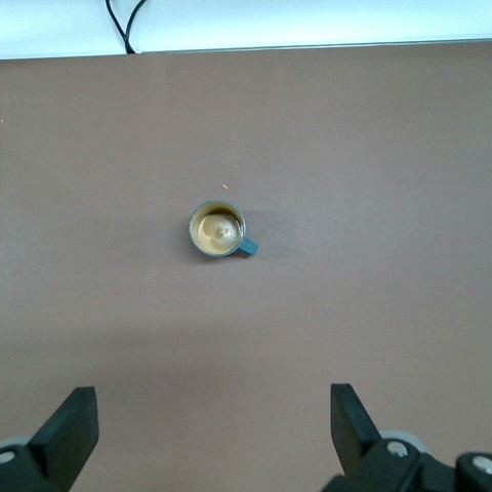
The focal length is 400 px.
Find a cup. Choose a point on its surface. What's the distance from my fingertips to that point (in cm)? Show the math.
Where the fingertips would meet: at (214, 392), depth ~ 16.4 cm
Cup: at (215, 228), depth ~ 65.1 cm
Forward = object depth - fingertip depth = 65.1 - 16.4 = 48.7 cm
Right of the fingertips ~ -2.9 cm
Down from the fingertips ~ -9.2 cm
Distance = sqrt(forward**2 + right**2 + down**2) = sqrt(48.7**2 + (-2.9)**2 + (-9.2)**2) = 49.6 cm
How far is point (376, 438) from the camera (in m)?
0.116
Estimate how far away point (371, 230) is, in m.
0.666
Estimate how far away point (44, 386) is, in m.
0.655
